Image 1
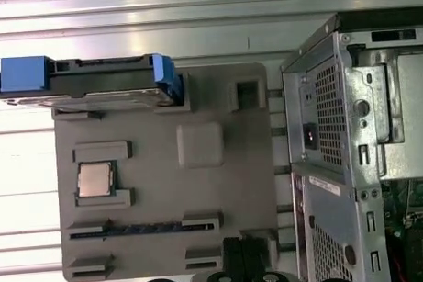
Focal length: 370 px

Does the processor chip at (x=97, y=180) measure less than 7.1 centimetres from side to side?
Yep.
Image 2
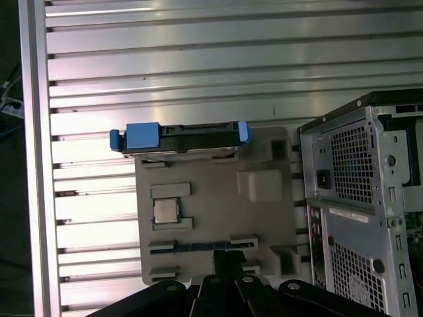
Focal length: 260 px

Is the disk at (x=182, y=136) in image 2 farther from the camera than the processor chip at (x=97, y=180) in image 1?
Nope.
